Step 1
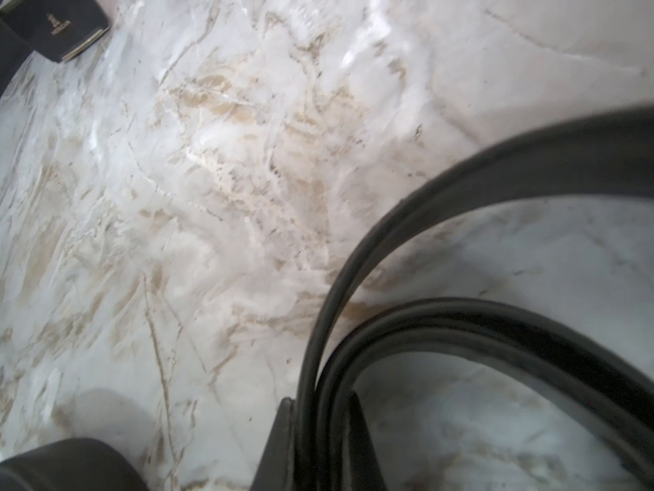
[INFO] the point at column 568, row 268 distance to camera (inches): 3.4
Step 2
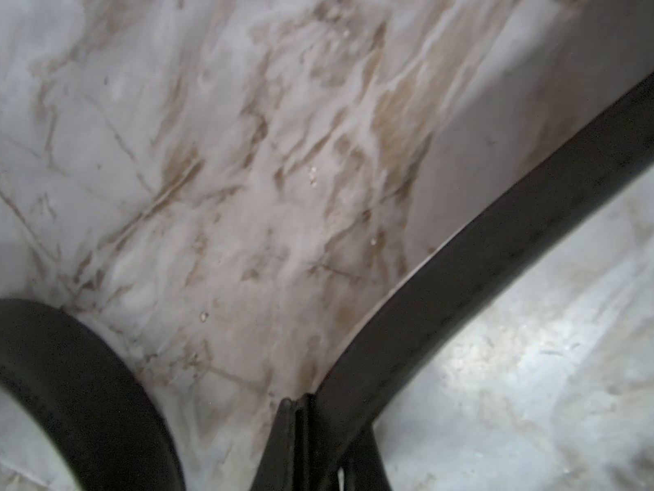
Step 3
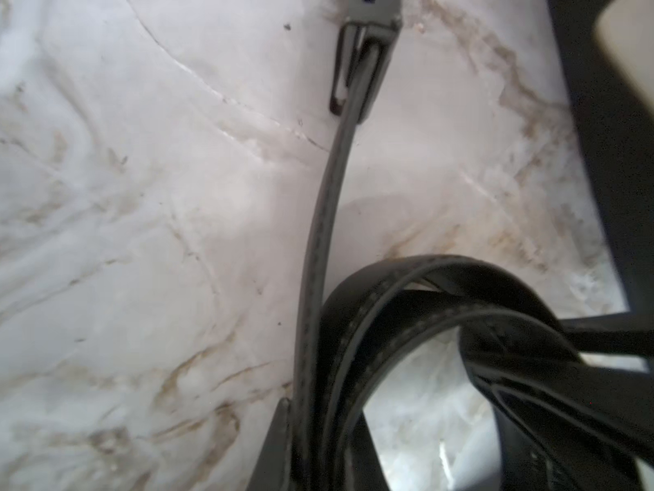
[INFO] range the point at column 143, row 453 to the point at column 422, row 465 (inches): 3.9
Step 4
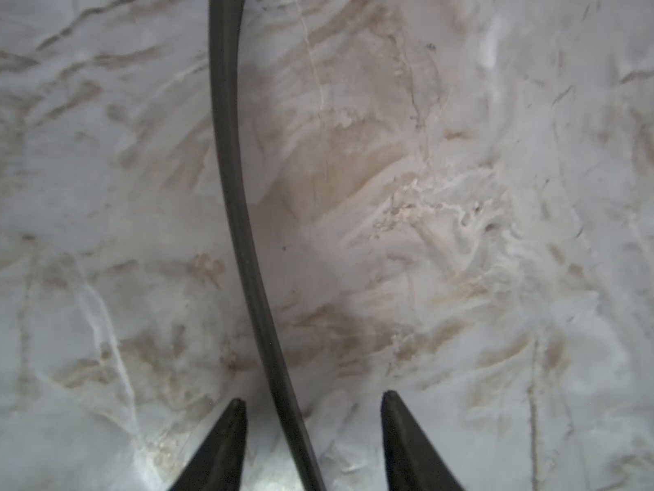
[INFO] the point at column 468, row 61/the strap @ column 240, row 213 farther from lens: point at column 468, row 61
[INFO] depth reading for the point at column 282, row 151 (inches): 4.1
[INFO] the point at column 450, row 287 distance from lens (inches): 4.5
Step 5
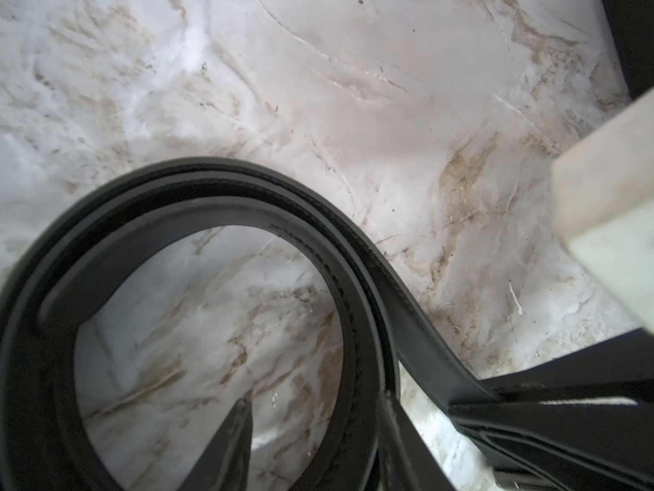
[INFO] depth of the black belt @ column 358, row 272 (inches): 4.1
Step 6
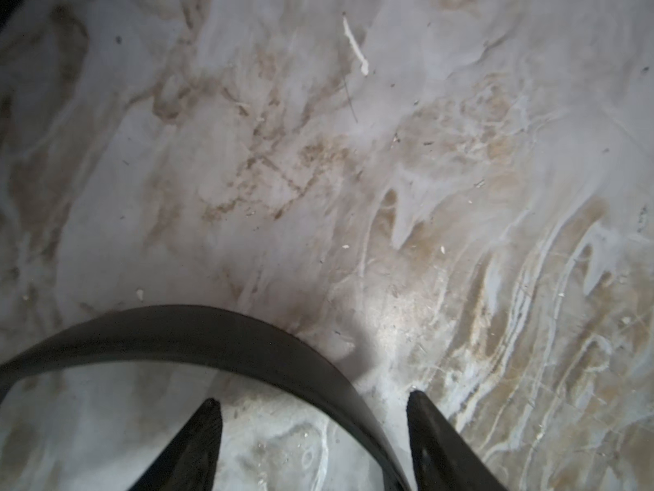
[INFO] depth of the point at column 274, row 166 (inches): 3.8
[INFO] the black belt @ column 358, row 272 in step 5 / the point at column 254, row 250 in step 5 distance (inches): 1.9
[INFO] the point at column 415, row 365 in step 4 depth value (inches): 4.3
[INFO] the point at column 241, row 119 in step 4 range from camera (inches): 4.0
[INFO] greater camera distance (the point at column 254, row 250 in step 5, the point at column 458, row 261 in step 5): point at column 458, row 261 in step 5
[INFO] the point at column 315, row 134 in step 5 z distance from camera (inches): 5.5
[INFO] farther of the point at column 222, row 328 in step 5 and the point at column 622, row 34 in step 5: point at column 622, row 34 in step 5
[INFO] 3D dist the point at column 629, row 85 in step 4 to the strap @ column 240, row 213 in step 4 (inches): 7.1
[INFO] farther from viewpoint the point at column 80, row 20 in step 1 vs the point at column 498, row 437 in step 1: point at column 80, row 20 in step 1
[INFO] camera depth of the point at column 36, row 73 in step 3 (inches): 3.2
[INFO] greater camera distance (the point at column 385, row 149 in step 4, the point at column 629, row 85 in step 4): point at column 629, row 85 in step 4
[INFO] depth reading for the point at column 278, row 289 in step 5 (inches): 4.8
